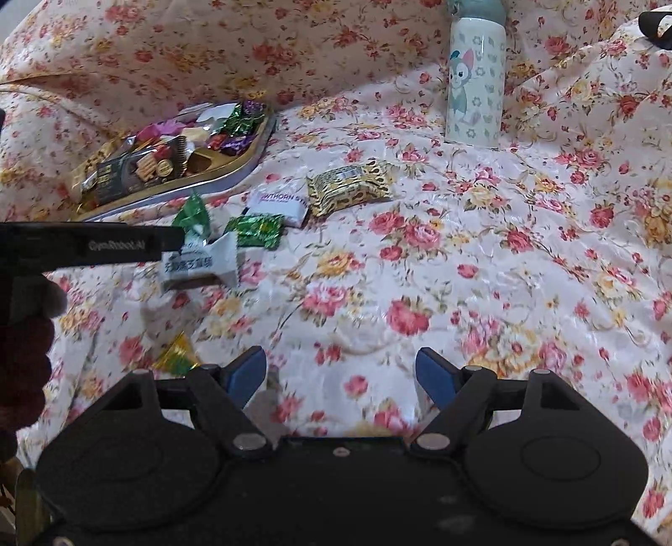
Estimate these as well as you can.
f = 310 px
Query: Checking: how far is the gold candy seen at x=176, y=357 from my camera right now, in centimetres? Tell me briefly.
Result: It's about 18.0 centimeters away.
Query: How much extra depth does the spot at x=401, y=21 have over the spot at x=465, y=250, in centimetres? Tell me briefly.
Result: The gap is 6.3 centimeters.
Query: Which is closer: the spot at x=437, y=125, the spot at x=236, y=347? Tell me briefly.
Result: The spot at x=236, y=347 is closer.
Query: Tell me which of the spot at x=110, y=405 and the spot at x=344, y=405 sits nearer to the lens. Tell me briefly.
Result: That's the spot at x=110, y=405.
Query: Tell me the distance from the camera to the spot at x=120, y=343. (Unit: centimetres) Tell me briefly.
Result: The spot at x=120, y=343 sits about 21.1 centimeters away.
